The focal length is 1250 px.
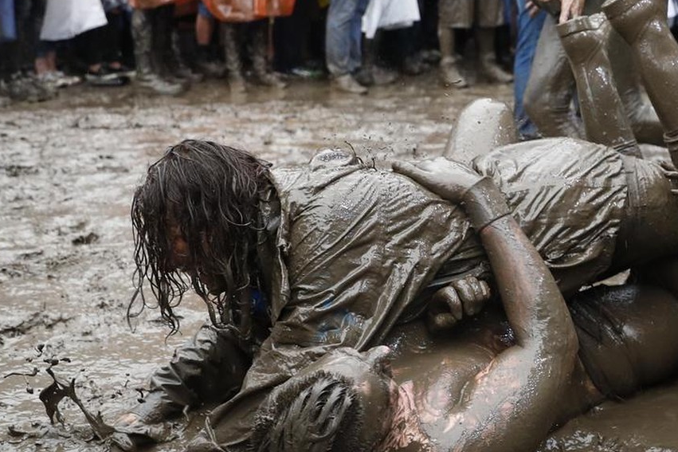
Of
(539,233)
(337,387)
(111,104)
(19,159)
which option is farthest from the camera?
(111,104)

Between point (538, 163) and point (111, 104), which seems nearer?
point (538, 163)

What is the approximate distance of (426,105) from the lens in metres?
9.47

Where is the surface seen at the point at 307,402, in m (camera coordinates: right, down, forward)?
(-0.07, 0.42, 2.96)

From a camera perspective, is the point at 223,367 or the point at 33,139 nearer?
the point at 223,367

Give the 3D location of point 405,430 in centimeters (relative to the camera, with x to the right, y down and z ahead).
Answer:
(17, 52, 317)

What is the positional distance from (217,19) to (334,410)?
327 inches

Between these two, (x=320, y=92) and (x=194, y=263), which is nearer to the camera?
(x=194, y=263)

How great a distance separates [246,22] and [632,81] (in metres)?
5.94

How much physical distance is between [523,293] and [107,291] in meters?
2.32

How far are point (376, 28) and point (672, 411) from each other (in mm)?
7248

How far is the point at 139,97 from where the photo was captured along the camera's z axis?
10.1 m

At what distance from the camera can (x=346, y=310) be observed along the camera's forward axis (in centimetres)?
329

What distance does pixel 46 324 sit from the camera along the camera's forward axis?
4.78 meters

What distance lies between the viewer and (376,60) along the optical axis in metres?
11.0

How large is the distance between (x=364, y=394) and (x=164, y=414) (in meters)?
1.06

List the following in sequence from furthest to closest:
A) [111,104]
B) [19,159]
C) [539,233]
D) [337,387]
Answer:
[111,104] > [19,159] > [539,233] > [337,387]

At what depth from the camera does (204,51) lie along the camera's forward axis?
37.2ft

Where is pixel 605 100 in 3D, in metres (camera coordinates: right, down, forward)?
(0.96, -0.45, 4.44)

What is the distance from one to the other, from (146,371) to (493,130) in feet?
4.67

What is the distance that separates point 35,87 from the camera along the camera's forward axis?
10.1 meters

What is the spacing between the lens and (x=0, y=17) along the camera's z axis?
9.67 metres

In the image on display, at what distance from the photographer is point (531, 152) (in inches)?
147
